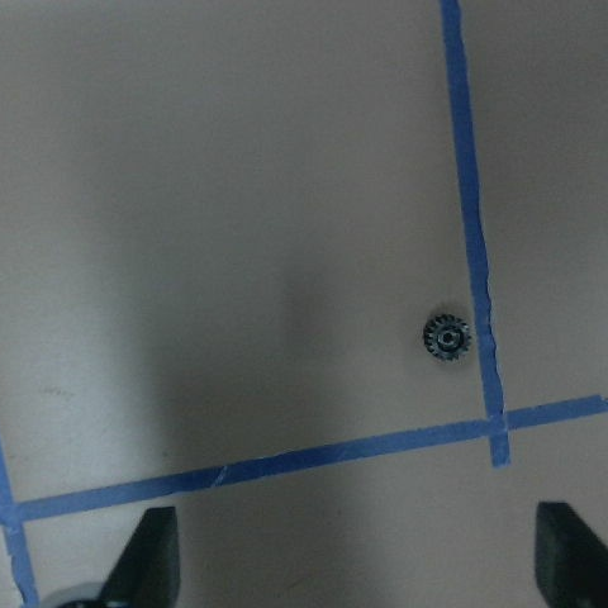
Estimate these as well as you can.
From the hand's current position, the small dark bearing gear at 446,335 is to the right.
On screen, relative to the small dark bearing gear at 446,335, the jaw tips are lower.
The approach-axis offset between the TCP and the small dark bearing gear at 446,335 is 0.131 m.
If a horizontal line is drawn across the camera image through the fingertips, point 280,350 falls above it.
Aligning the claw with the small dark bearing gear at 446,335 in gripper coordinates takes 0.054 m to the right and 0.029 m up.
